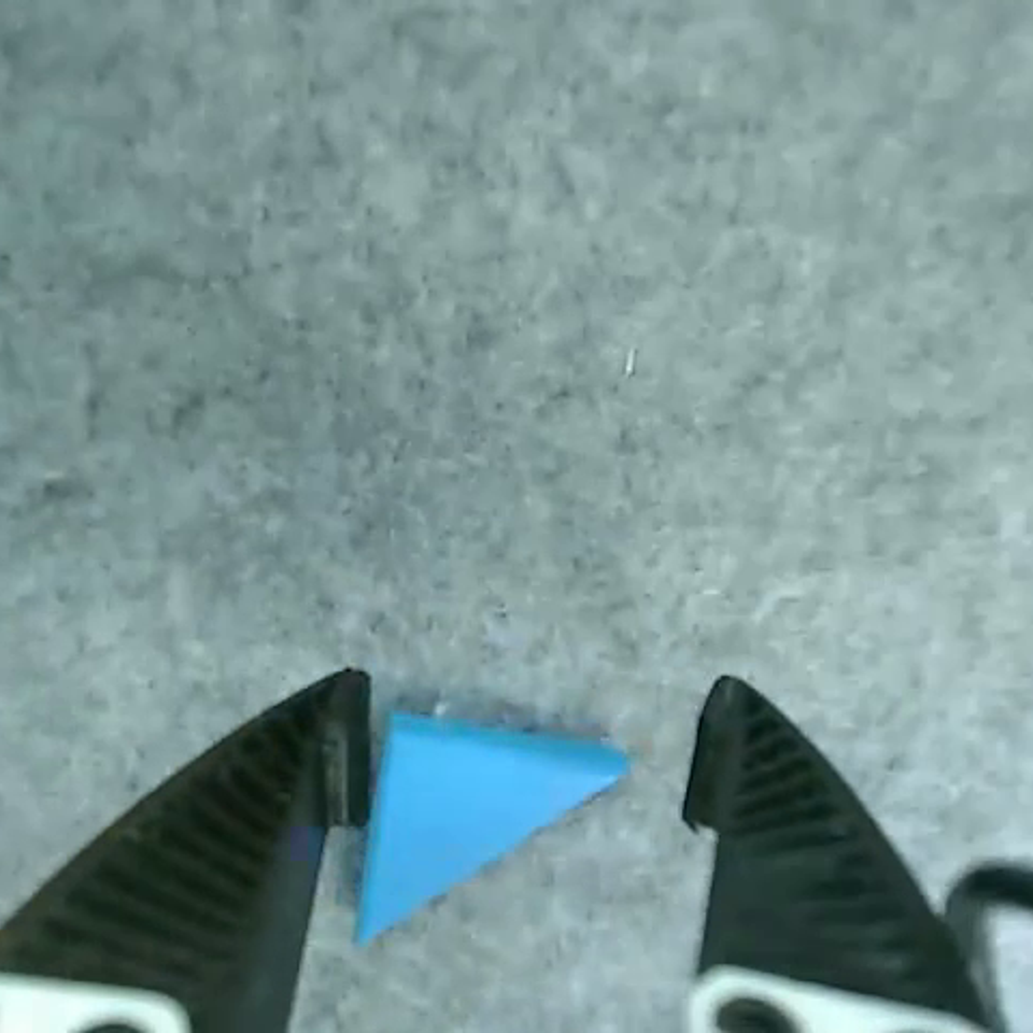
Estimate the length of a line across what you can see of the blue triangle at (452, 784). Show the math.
Real size ~ 2.4 cm
Edges: (406, 712), (499, 857)
Size in pixels = sqrt((499 - 406)**2 + (857 - 712)**2) = 172 px
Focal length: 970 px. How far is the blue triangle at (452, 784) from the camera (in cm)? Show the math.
Depth = focal length * real size / size in pixels = 970 * 2.4 / 172 = 13.5 cm
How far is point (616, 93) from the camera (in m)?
0.13
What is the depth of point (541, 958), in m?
0.15
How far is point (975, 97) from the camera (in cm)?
13.0
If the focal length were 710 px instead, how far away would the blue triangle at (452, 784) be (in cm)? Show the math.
Depth = focal length * real size / size in pixels = 710 * 2.4 / 172 = 9.9 cm
